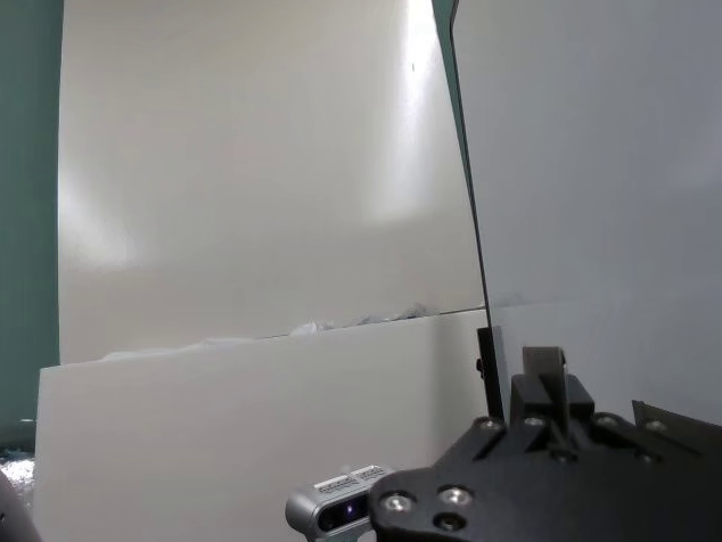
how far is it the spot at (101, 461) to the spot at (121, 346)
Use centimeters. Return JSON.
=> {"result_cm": 26.5}
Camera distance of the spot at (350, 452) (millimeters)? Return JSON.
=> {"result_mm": 1085}
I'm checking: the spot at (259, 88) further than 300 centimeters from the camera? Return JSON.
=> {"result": false}
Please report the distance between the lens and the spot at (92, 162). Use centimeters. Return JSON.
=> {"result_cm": 147.6}
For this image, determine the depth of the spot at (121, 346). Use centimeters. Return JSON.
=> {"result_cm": 135.0}
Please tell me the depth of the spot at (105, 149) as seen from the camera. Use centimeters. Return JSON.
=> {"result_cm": 148.0}
